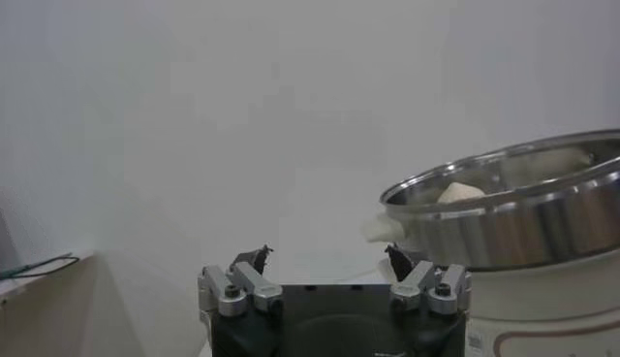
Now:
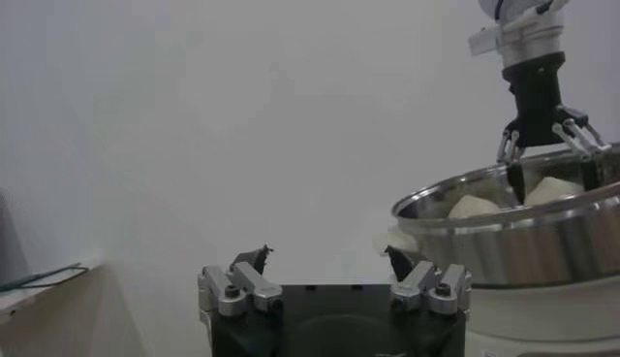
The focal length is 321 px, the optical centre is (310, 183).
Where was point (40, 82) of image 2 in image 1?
[26, 70]
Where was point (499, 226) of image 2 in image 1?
[483, 210]
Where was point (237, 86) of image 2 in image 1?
[228, 75]
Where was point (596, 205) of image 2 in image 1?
[575, 188]
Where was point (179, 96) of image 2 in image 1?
[169, 85]
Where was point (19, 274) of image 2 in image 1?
[10, 264]
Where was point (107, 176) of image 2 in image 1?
[97, 165]
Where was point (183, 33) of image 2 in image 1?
[173, 21]
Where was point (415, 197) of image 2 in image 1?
[403, 185]
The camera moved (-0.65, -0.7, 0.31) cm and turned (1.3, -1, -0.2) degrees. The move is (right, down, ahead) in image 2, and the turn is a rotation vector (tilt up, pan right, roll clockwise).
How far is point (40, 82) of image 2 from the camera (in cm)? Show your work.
In image 1: (26, 70)
Lens distortion: small
With the camera's turn undone = (26, 70) rotated by (-1.3, 1, 0.2) degrees = (38, 79)
Shift in y = 79 - 82 = -3 px, too small to triangulate
Estimated depth ≈ 67.6 cm
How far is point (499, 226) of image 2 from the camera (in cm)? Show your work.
In image 1: (483, 210)
Lens distortion: small
With the camera's turn undone = (483, 210) rotated by (-1.3, 1, 0.2) degrees = (491, 218)
Shift in x = 491 - 499 = -8 px, too small to triangulate
Estimated depth ≈ 28.8 cm
